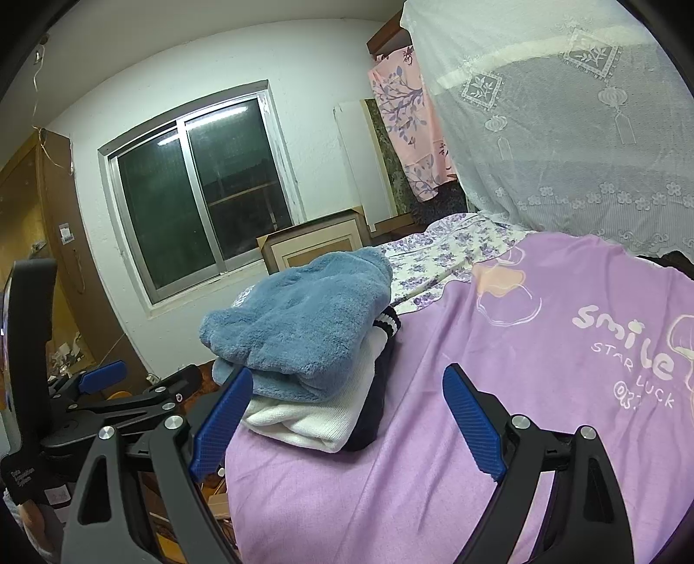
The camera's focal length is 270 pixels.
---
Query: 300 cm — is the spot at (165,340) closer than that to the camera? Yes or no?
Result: Yes.
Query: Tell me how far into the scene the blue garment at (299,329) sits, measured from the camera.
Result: Around 23.1 cm.
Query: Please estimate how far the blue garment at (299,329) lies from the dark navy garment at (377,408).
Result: Around 16.3 cm.
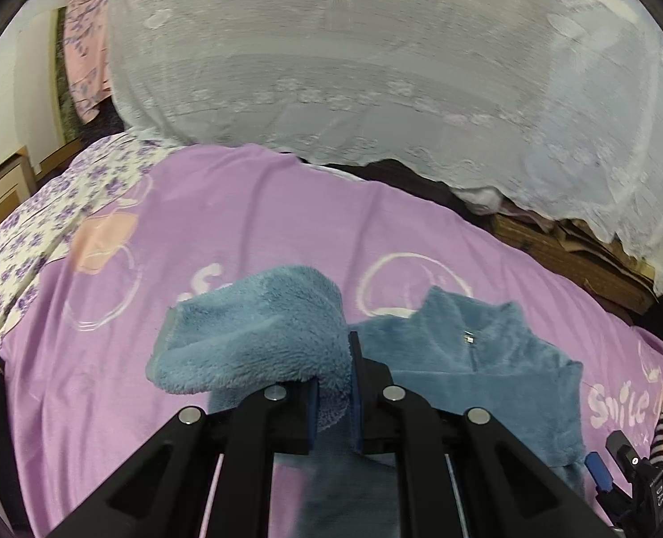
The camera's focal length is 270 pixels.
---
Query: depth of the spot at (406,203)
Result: Around 46.1 cm.
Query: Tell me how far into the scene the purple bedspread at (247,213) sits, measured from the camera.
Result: Around 39.1 cm.
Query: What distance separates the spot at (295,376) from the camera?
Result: Around 8.1 cm.
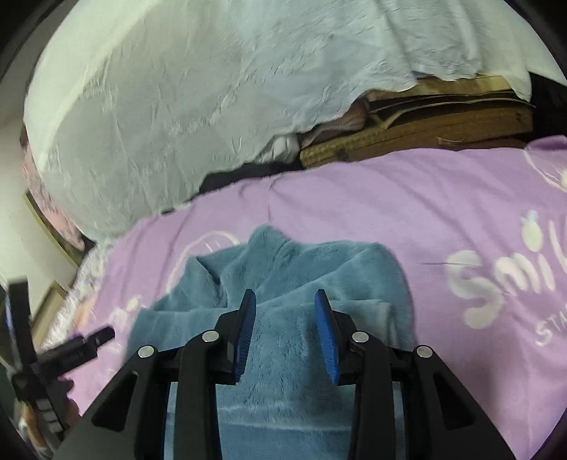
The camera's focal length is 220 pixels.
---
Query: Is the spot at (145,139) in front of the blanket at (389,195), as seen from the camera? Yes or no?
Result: No.
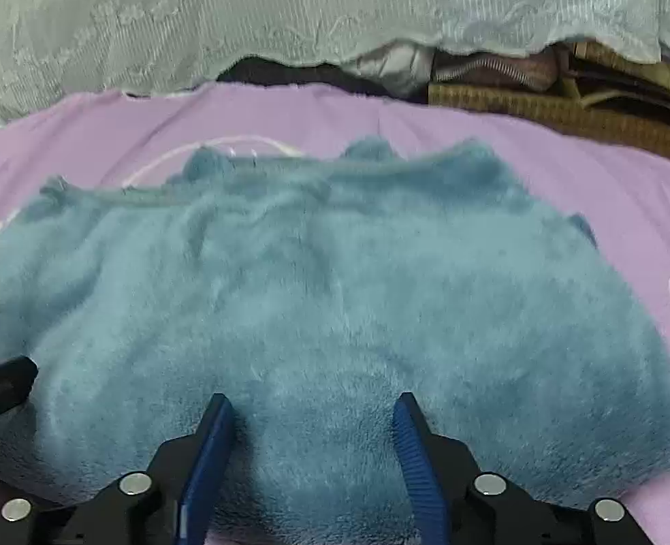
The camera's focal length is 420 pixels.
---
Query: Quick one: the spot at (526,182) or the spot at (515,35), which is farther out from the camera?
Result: The spot at (515,35).
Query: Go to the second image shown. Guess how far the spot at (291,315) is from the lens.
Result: Around 9.6 cm.
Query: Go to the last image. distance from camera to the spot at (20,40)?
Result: Around 53.7 cm.
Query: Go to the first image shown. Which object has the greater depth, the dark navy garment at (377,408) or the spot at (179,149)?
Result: The spot at (179,149).
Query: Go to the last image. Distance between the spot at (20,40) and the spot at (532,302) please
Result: Around 89.9 cm.
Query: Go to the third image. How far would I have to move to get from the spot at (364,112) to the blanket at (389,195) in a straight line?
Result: Around 31.0 cm.
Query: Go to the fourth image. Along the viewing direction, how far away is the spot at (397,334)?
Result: Around 14.8 cm.
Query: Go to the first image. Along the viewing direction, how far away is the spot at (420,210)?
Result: Around 157.8 cm.
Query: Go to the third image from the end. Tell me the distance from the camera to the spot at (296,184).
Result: Around 45.3 cm.
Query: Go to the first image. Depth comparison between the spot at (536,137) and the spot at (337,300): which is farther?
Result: The spot at (536,137).
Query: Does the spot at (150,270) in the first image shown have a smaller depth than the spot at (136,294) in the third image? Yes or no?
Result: No.
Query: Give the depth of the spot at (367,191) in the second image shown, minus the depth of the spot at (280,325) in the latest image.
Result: 31.3 cm.
